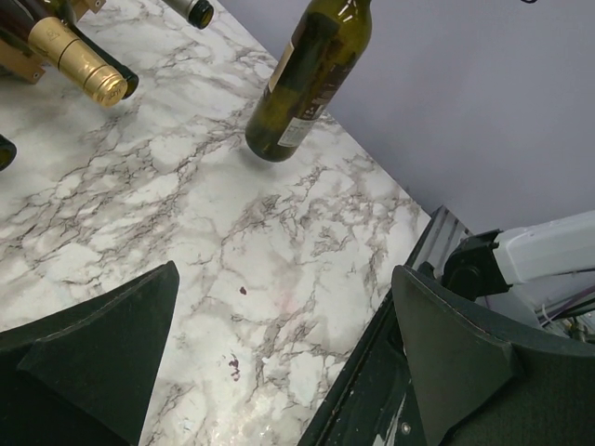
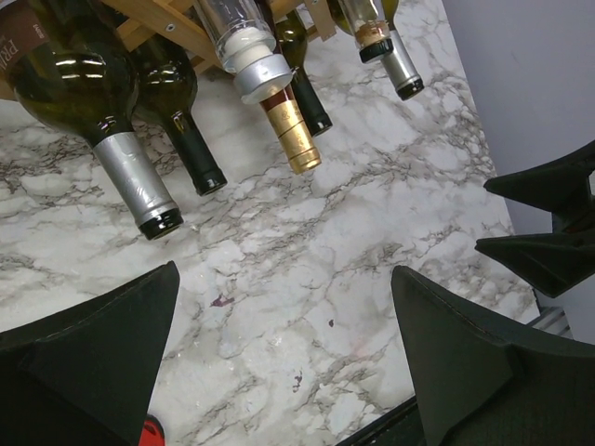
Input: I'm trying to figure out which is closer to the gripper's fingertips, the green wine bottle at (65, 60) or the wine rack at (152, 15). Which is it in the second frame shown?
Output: The green wine bottle.
